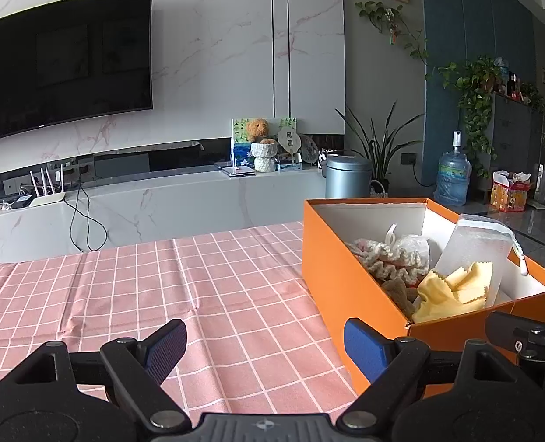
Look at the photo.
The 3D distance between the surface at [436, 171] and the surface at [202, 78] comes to 1.9m.
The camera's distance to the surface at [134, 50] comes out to 1.4m.
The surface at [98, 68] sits 1.3m from the camera.
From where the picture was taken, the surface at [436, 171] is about 2.5m away.
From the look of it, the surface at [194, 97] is 1.7m from the camera.
